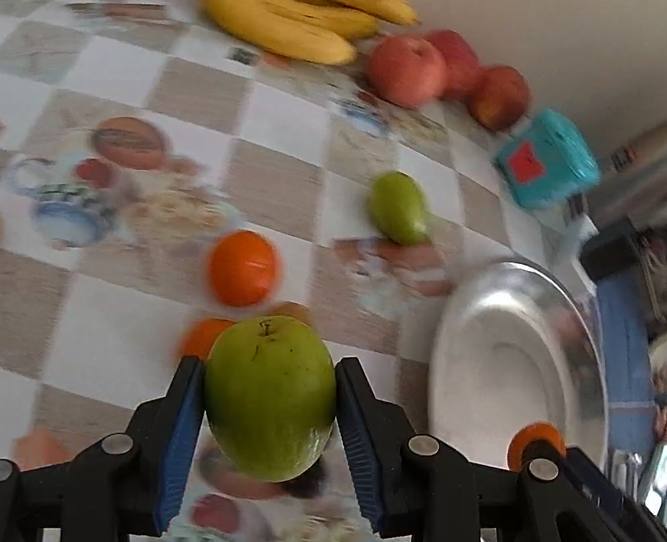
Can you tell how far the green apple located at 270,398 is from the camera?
About 10 cm.
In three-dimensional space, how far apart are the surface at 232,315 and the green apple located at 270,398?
About 13 cm.
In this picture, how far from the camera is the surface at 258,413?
About 10 cm.
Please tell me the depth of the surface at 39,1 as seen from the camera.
About 23 cm.
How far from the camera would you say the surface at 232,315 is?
About 22 cm.
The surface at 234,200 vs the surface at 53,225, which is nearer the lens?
The surface at 53,225.
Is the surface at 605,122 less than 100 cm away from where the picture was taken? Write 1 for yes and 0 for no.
1
